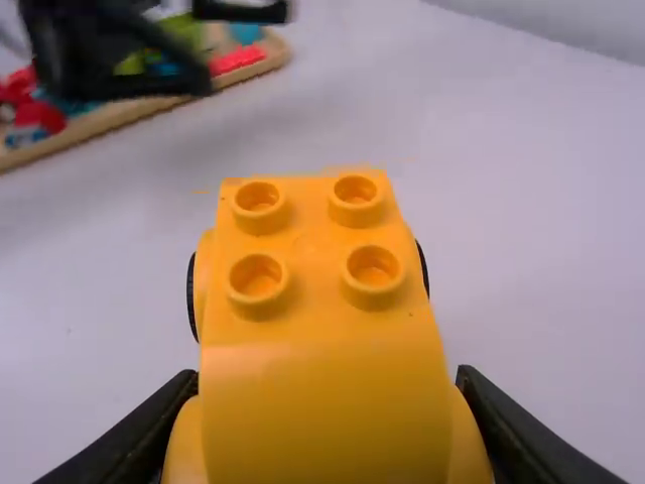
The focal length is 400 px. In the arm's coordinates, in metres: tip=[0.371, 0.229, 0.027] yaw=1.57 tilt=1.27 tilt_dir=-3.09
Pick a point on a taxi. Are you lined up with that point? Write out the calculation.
Taxi: at (323, 333)
Going straight down, the gripper lands at: (326, 391)
Offset right in the image ≈ 0.005 m
Offset up in the image ≈ -0.009 m (measured in the arm's xy plane; from this camera angle, the point appears above the landing spot)
Image right, in the arm's axes = (cos(yaw), sin(yaw)) = (cos(1.57), sin(1.57)) = (0.001, 1.000)
Image up, in the arm's axes = (-sin(yaw), cos(yaw)) = (-1.000, 0.001)
Move = offset right * image right + offset up * image up = 0.005 * (0.001, 1.000) + (-0.009) * (-1.000, 0.001) = (0.009, 0.005) m
New position = tip + move = (0.371, 0.229) + (0.009, 0.005) = (0.380, 0.234) m
Length of the move = sqrt(0.009^2 + 0.005^2) = 0.010 m
Lined up (within 0.02 m)? 0.010 < 0.02, so yes
